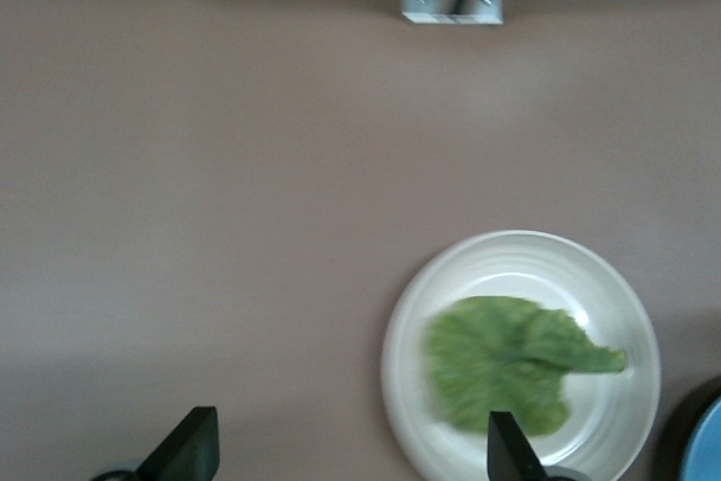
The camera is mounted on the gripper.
Question: Which way should the end effector shift to line up with the blue plate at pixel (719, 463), left or right? Format: JSON
Answer: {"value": "right"}

Question: If the gripper moves 7 cm in the direction it points, is it still short of the blue plate, or not? Format: JSON
Answer: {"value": true}

Question: Where is the blue plate vertically relative to where my hand is pointing, in the wrist camera image (cm)? Roughly is fine. Format: JSON Count up as positive.
Answer: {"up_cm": -11}

